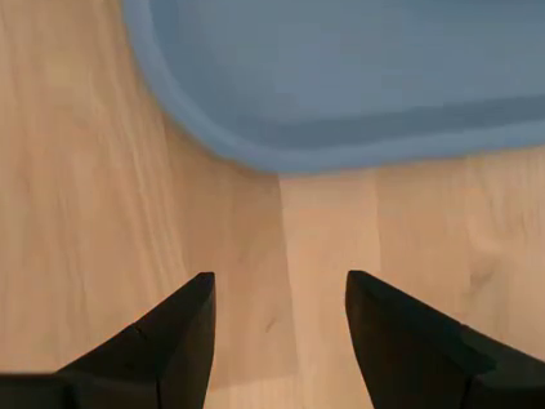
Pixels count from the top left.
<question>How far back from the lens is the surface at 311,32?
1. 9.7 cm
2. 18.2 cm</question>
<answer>2.</answer>
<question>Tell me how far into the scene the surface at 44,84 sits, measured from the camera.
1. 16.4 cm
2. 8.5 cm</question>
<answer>1.</answer>
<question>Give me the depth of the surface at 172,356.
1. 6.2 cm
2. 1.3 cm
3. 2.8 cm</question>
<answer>1.</answer>
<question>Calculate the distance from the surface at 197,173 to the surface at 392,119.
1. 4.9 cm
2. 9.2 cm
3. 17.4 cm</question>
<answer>2.</answer>
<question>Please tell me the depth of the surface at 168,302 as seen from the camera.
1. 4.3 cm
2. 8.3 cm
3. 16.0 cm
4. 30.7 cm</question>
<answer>2.</answer>
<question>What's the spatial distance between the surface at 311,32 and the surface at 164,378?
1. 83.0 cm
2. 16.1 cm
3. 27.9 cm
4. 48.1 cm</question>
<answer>2.</answer>
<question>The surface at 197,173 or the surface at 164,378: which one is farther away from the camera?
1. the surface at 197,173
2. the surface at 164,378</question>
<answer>1.</answer>
